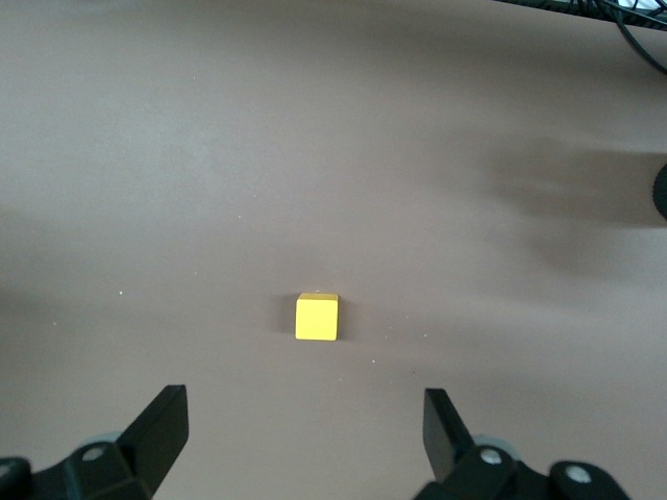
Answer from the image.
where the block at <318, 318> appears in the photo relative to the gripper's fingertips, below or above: above
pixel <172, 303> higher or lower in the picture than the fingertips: higher
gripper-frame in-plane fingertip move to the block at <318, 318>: left 0.8 cm and down 5.8 cm
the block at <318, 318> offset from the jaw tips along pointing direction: 31.9 cm
